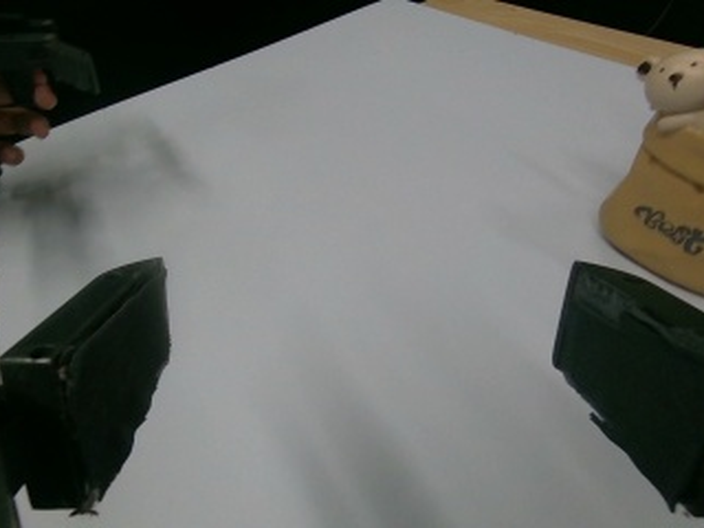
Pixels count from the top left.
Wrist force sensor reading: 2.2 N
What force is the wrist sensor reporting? The wrist sensor is reporting 2.2 N.
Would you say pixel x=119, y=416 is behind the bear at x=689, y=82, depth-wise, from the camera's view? no
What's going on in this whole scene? Two dark gripper fingers extend over a mostly bare white surface with soft shadows on it. A cream-coloured bear figure peeks out of a tan sack at the right edge, and a person's fingers are visible beside a dark object at the upper left. The background beyond the surface is very dark, with a strip of light wood at the top right.
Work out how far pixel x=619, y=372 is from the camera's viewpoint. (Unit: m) Its depth is about 0.083 metres.
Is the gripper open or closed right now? The gripper is open, with a wide gap between its two fingers.
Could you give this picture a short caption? A robot gripper reaches over a white tabletop with a bear figure in a tan sack off to the side.
